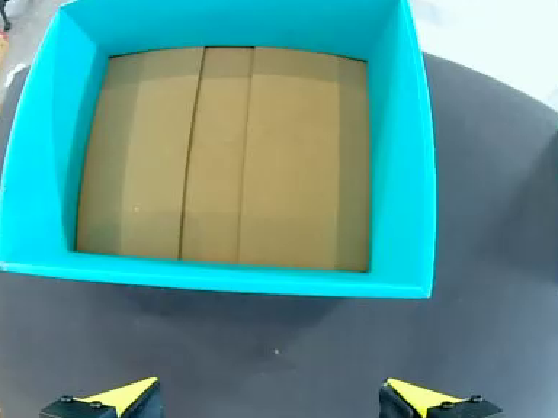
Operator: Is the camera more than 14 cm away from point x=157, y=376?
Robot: Yes.
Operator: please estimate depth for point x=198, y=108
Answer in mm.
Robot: I'd estimate 354 mm.
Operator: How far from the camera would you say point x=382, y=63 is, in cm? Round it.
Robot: About 31 cm from the camera.
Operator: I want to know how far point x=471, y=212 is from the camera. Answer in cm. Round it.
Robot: Somewhere near 36 cm.
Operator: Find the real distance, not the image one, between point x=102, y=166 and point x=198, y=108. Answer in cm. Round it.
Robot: Close to 14 cm.
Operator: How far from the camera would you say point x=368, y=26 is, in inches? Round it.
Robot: I'd say 12 in.
